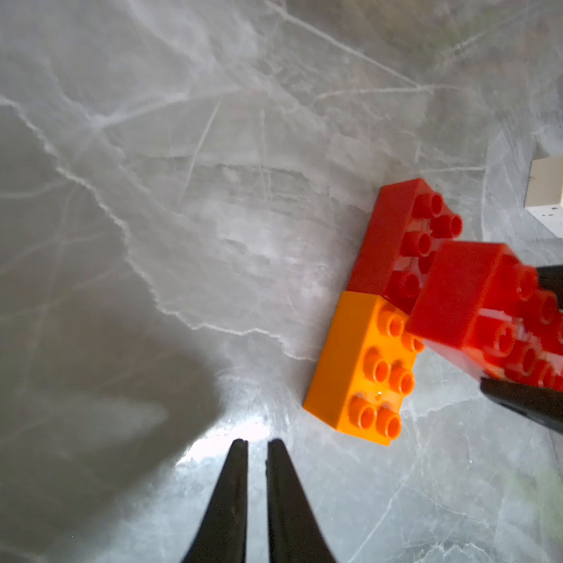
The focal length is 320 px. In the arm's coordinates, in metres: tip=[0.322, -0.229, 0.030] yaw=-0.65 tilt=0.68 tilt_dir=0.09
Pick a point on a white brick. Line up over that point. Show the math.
White brick: at (560, 195)
Spot straight below the gripper: (228, 433)
Gap right in the image: about 0.221 m
Gap up in the image: about 0.096 m
Image right, in the arm's axes = (cos(yaw), sin(yaw)) = (cos(-0.65), sin(-0.65)) = (0.796, -0.605)
Image up, in the arm's axes = (-sin(yaw), cos(yaw)) = (0.605, 0.796)
Move = gap right * image right + gap up * image up = 0.221 * (0.796, -0.605) + 0.096 * (0.605, 0.796) = (0.234, -0.057) m
Goal = tip + move = (0.322, -0.229) + (0.234, -0.057) = (0.556, -0.286) m
Length of the move = sqrt(0.234^2 + (-0.057)^2) = 0.241 m
Already lined up (within 0.02 m)? 0.241 >= 0.02, so no
